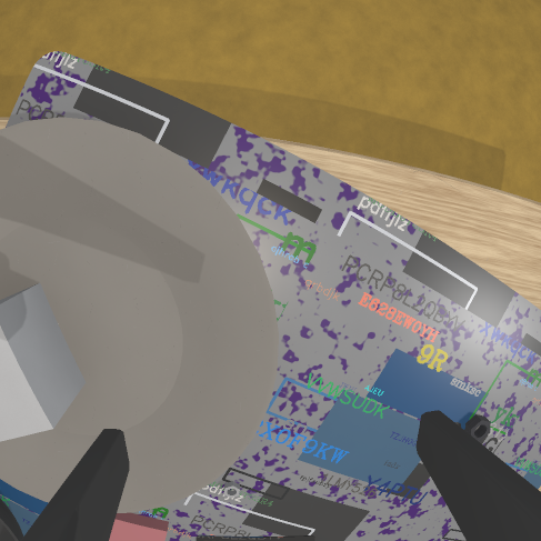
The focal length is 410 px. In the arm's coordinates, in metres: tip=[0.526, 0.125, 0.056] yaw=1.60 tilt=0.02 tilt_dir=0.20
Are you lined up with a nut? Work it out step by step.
Nut: at (231, 492)
Spot straight below the gripper: (259, 345)
Offset right in the picture ≈ -0.018 m
Offset up in the picture ≈ -0.111 m
Picture right, in the arm's axes = (cos(yaw), sin(yaw)) = (cos(1.60), sin(1.60)) = (-0.029, 1.000)
Picture up, in the arm's axes = (-sin(yaw), cos(yaw)) = (-1.000, -0.029)
Move = offset right × picture right + offset up × picture up = -0.018 × (-0.029, 1.000) + (-0.111) × (-1.000, -0.029) = (0.112, -0.015) m
New position = tip + move = (0.526, 0.125) + (0.112, -0.015) = (0.638, 0.110) m
Length of the move = √(0.112² + (-0.015)²) = 0.113 m
Lined up (within 0.02 m)? 0.113 ≥ 0.02, so no
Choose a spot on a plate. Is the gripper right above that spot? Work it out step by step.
Plate: at (113, 297)
Spot straight below the gripper: (259, 345)
Offset right in the picture ≈ -0.074 m
Offset up in the picture ≈ 0.023 m
Picture right, in the arm's axes = (cos(yaw), sin(yaw)) = (cos(1.60), sin(1.60)) = (-0.029, 1.000)
Picture up, in the arm's axes = (-sin(yaw), cos(yaw)) = (-1.000, -0.029)
Move = offset right × picture right + offset up × picture up = -0.074 × (-0.029, 1.000) + 0.023 × (-1.000, -0.029) = (-0.021, -0.075) m
New position = tip + move = (0.526, 0.125) + (-0.021, -0.075) = (0.505, 0.050) m
Length of the move = √((-0.021)² + (-0.075)²) = 0.078 m
Lined up (within 0.02 m)? 0.078 ≥ 0.02, so no
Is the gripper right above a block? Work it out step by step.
Block: at (16, 363)
Spot straight below the gripper: (259, 345)
Offset right in the picture ≈ -0.111 m
Offset up in the picture ≈ 0.006 m, ignoring height (the point only appears below the landing spot because of the viewpoint)
Picture right, in the arm's axes = (cos(yaw), sin(yaw)) = (cos(1.60), sin(1.60)) = (-0.029, 1.000)
Picture up, in the arm's axes = (-sin(yaw), cos(yaw)) = (-1.000, -0.029)
Move = offset right × picture right + offset up × picture up = -0.111 × (-0.029, 1.000) + 0.006 × (-1.000, -0.029) = (-0.003, -0.111) m
New position = tip + move = (0.526, 0.125) + (-0.003, -0.111) = (0.523, 0.014) m
Length of the move = √((-0.003)² + (-0.111)²) = 0.111 m
Lined up (within 0.02 m)? 0.111 ≥ 0.02, so no
